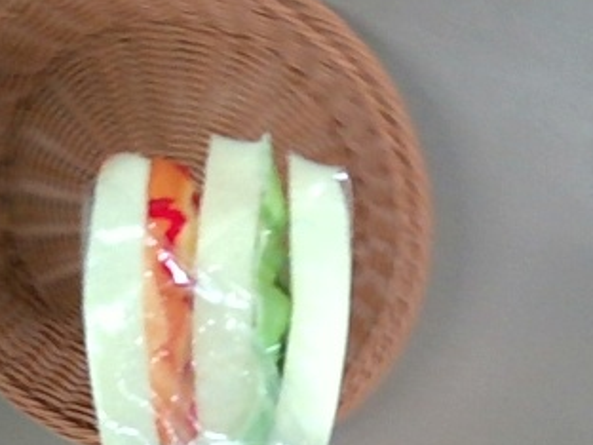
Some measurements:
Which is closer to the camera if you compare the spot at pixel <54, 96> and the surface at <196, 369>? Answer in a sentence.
Comparing the spot at pixel <54, 96> with the surface at <196, 369>, the nearer to the camera is the surface at <196, 369>.
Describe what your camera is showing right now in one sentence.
A sandwich in clear plastic wrap, with pale bread and orange, red and green fillings, is seen over a brown woven basket on a plain grey surface.
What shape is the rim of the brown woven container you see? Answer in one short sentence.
Its rim is rounded.
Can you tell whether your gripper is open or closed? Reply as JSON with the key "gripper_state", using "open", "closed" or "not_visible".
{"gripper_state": "not_visible"}
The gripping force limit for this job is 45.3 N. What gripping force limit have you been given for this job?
45.3 N
